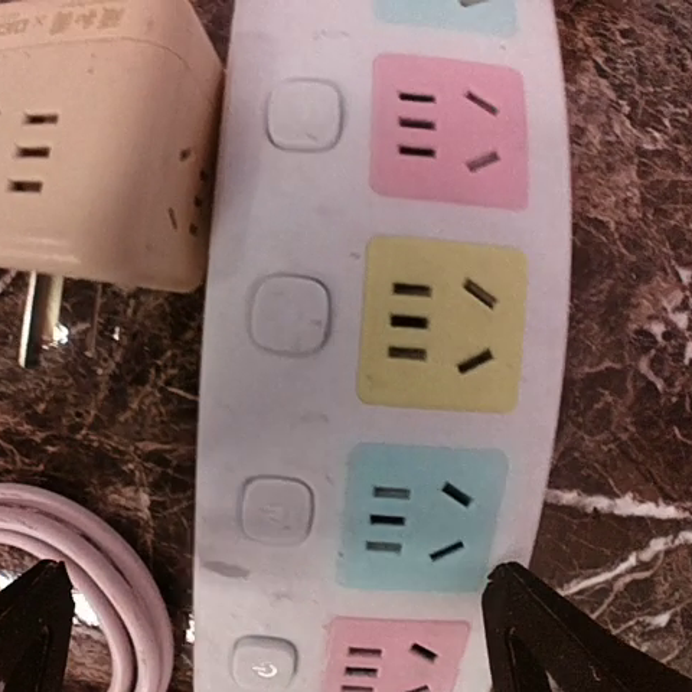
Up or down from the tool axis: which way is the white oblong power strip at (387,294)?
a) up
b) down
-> a) up
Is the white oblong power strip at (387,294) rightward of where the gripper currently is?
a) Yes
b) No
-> a) Yes
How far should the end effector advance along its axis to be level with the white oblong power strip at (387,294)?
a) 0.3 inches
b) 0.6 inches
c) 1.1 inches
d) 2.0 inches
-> c) 1.1 inches
